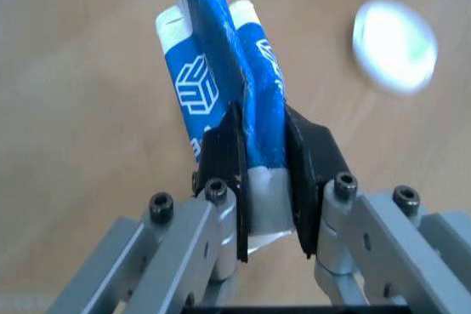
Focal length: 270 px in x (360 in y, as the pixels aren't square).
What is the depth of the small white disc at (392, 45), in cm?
36.7
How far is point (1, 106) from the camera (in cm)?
30.7
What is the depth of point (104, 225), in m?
0.26
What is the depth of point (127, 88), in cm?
32.3
